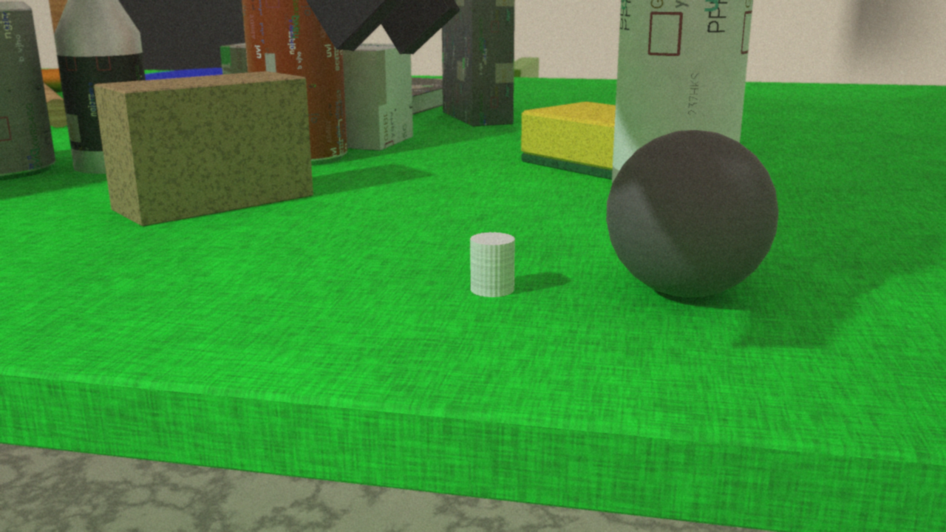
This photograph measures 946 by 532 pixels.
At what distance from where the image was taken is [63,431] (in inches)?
11.41

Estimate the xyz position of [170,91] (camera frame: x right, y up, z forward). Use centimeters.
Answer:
(-15.6, 9.0, 44.5)

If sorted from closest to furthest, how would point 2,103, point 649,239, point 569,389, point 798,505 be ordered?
point 798,505 → point 569,389 → point 649,239 → point 2,103

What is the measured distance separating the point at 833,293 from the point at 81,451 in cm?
29.2

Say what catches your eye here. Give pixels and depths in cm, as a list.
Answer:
- box (204,144): 46.4 cm

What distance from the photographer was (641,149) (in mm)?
339

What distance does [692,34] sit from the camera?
411mm

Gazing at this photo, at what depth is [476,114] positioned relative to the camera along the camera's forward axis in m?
0.755

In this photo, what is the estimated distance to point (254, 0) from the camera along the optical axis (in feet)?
1.858

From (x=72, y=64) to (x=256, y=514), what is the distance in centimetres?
122.1

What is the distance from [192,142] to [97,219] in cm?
6.8

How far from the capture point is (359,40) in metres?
0.221

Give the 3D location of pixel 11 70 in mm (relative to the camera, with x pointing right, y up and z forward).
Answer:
(-292, 124, 545)

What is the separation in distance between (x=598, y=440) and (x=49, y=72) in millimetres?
941

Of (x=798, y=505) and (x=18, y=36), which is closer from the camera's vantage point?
(x=798, y=505)

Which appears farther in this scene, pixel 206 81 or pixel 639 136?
pixel 206 81

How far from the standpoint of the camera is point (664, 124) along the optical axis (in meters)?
0.427

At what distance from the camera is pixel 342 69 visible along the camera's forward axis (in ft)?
1.986
